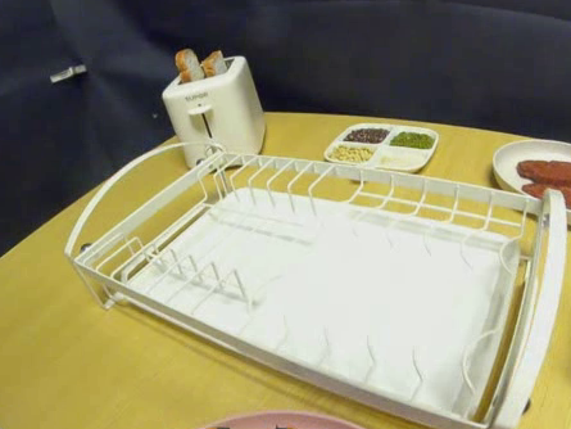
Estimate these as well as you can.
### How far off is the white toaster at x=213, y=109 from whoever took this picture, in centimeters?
Roughly 56.5 centimeters from the viewpoint.

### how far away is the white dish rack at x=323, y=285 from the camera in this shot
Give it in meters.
0.370 meters.

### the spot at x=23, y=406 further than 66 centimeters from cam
No

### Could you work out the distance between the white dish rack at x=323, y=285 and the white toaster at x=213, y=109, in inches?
Roughly 13.3 inches.

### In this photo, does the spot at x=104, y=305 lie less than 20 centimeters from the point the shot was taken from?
No

